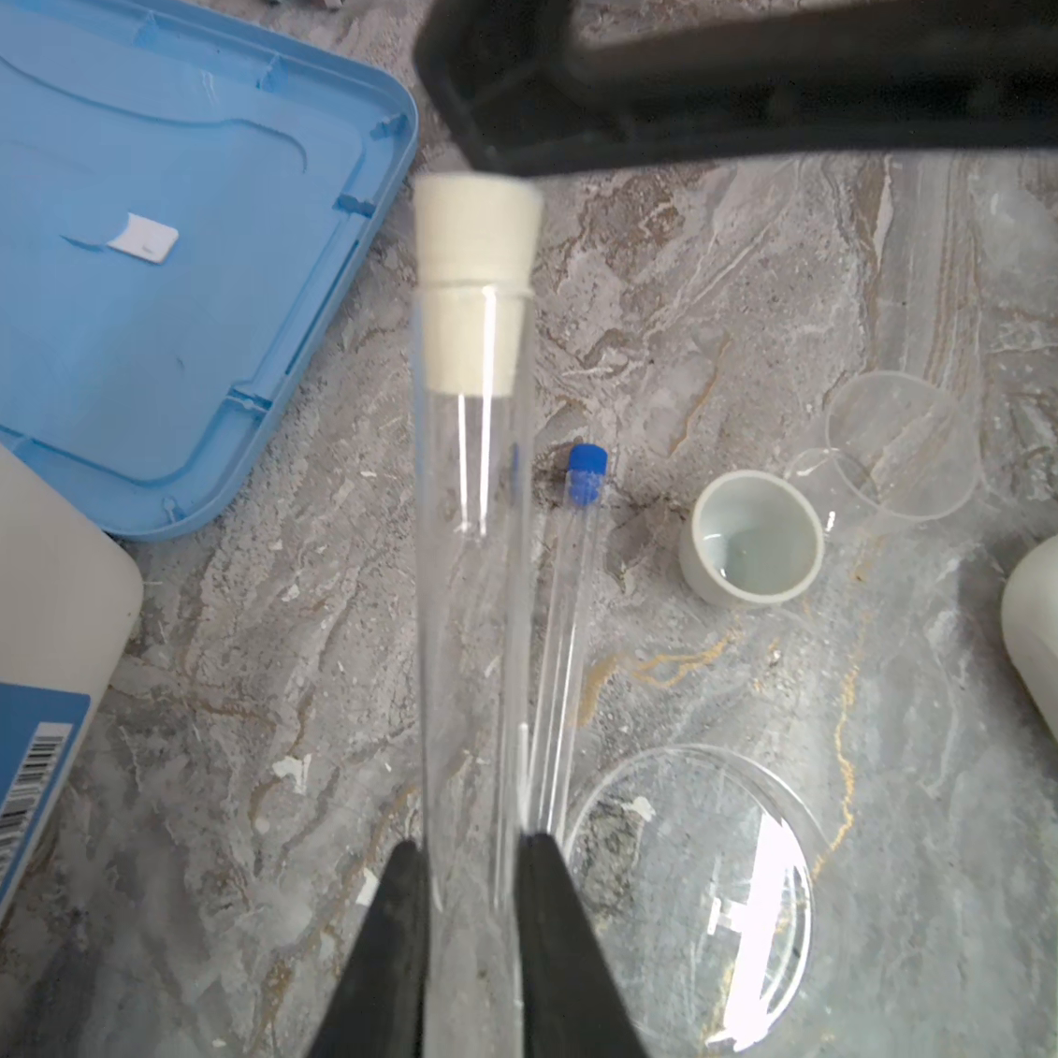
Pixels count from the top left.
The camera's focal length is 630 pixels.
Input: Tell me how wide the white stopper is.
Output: 1.3 cm.
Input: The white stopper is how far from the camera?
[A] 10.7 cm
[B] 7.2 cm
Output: [B]
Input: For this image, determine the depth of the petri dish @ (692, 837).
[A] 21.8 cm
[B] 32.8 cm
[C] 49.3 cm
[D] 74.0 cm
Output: [A]
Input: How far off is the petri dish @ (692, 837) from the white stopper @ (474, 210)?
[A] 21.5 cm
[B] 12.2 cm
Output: [A]
